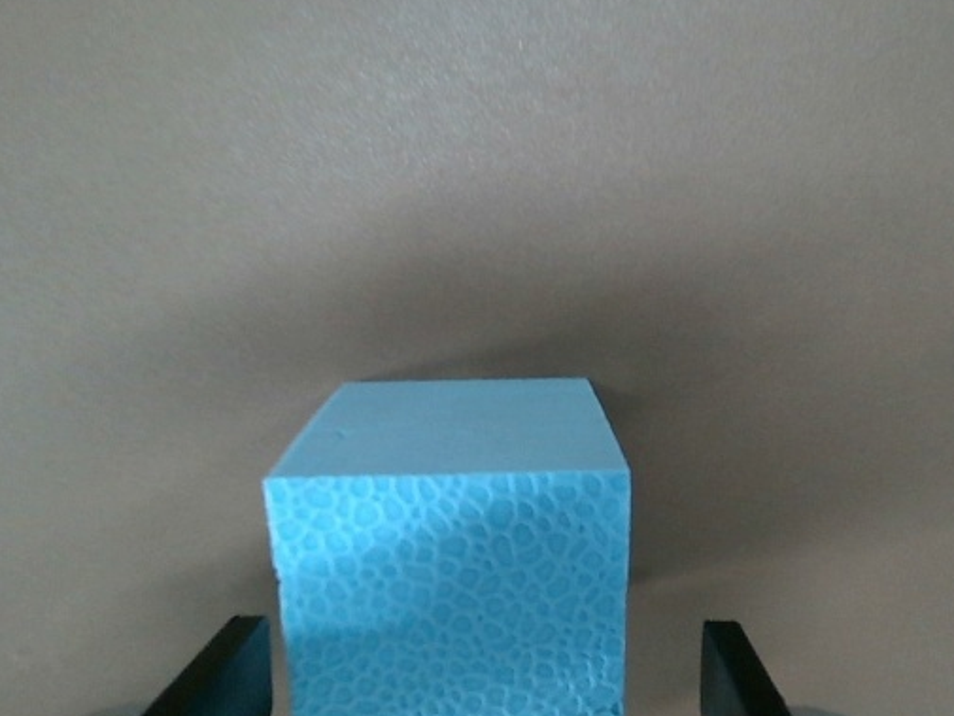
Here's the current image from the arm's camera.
Find the blue block and give the pixel. (Use 'N/A' if it's out of view.) (450,624)
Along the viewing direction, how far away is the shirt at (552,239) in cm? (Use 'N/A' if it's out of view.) N/A
